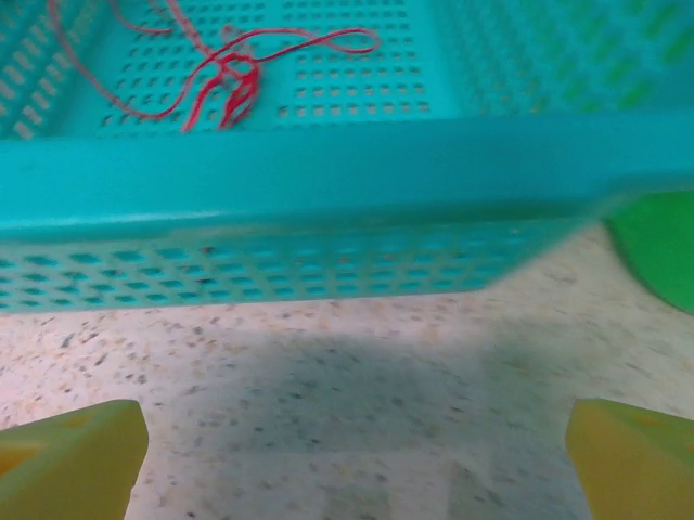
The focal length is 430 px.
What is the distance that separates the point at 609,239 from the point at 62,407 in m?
0.221

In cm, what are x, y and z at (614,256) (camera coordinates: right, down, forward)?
(11.2, -0.3, 17.7)

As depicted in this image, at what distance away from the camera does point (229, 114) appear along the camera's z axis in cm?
21.2

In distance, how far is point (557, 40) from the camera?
140mm

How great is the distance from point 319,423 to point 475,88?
16.4 centimetres

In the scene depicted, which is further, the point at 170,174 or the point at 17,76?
the point at 17,76

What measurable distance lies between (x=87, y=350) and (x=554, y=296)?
178mm

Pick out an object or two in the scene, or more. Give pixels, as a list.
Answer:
- red cables [228,76]

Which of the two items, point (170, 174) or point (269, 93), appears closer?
point (170, 174)

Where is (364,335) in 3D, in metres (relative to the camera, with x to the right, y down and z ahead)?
(0.006, 0.026, 0.157)

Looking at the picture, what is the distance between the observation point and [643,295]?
0.550ft

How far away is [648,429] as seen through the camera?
2.90 inches

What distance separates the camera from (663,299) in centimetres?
16.7

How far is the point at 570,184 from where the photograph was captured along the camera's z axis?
0.182 feet

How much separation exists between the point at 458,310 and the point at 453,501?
0.215 feet

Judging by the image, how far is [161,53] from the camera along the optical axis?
242 millimetres

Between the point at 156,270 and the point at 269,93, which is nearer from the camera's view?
the point at 156,270

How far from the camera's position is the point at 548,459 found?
5.32 inches
